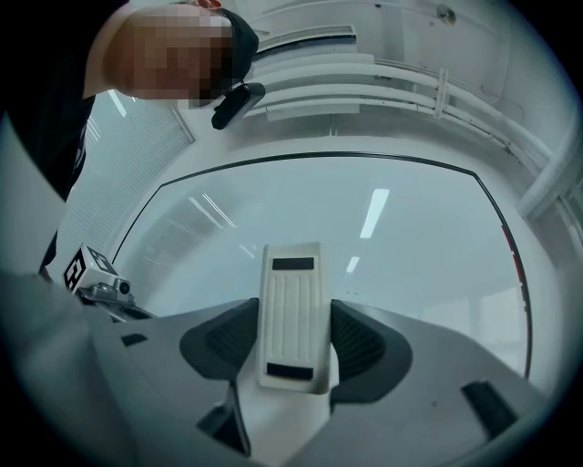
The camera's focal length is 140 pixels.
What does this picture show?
A gripper holds a pale, ridged object with two dark strips in front of a glossy whiteboard, while a person with a blurred face leans in from the upper left.

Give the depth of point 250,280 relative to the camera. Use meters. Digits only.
0.174

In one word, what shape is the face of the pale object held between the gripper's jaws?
Rectangular

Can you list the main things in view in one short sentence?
A gripper holding a pale block-like object, a large whiteboard, a person in dark clothing, pipes and a small cube with a black-and-white pattern.

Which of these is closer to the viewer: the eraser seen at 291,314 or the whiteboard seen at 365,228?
eraser

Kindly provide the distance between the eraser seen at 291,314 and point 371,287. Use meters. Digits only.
0.105

